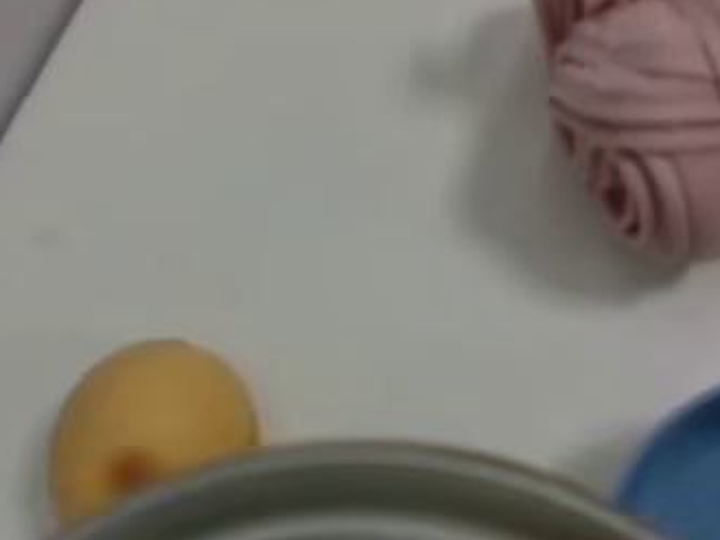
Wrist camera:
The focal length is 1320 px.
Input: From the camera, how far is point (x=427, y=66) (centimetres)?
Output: Roughly 43.3 centimetres
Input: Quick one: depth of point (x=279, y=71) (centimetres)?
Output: Roughly 43.9 centimetres
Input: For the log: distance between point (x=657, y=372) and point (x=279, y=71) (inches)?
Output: Roughly 6.1 inches
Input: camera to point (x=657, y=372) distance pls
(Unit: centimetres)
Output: Roughly 40.3 centimetres
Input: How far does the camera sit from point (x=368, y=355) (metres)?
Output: Roughly 0.410 metres
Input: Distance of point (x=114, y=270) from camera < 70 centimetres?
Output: Yes
